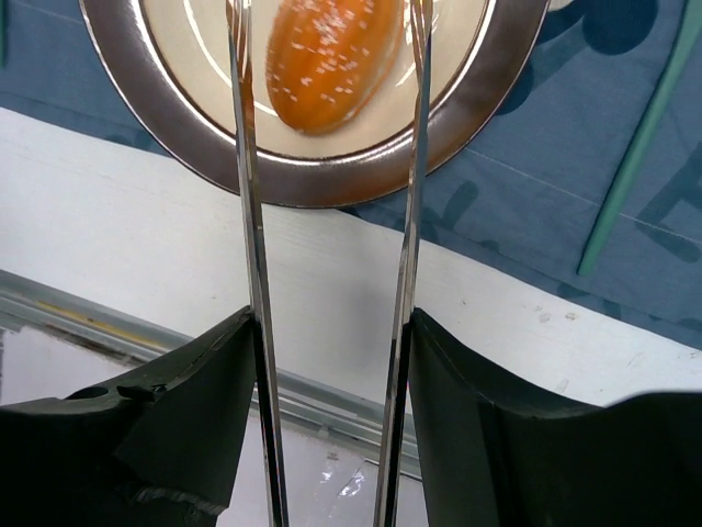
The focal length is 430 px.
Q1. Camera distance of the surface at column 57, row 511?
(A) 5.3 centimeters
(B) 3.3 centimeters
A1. (A) 5.3 centimeters

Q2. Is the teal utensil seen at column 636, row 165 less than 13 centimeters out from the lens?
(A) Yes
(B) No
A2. (B) No

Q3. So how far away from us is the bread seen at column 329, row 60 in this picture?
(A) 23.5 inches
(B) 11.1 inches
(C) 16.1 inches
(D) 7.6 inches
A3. (D) 7.6 inches

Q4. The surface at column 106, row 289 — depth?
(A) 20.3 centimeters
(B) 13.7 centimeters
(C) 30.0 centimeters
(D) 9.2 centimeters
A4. (C) 30.0 centimeters

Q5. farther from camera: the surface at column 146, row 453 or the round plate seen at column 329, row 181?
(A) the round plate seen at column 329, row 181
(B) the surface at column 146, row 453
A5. (A) the round plate seen at column 329, row 181

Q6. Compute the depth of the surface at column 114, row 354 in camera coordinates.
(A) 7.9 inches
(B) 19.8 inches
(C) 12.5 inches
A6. (C) 12.5 inches

